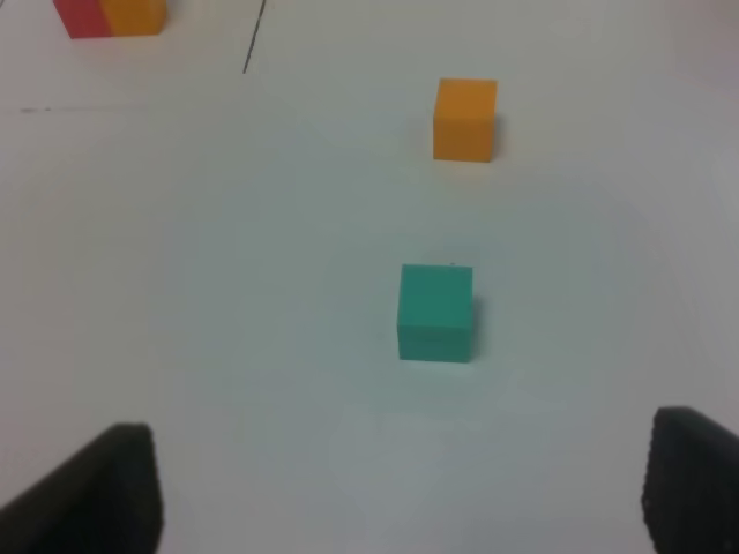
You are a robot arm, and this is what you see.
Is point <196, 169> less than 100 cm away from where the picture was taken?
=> yes
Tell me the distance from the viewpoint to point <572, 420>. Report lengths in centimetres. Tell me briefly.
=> In this image, the depth of point <572, 420> is roughly 38.6 cm.
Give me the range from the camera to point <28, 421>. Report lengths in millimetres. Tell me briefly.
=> From where the picture was taken, point <28, 421> is about 404 mm away.
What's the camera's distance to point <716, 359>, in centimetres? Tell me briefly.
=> Point <716, 359> appears at a camera distance of 40.2 cm.
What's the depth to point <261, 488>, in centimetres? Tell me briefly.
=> Point <261, 488> is at a depth of 37.4 cm.
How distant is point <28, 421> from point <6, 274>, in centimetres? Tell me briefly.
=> The estimated distance from point <28, 421> to point <6, 274> is 11.7 cm.
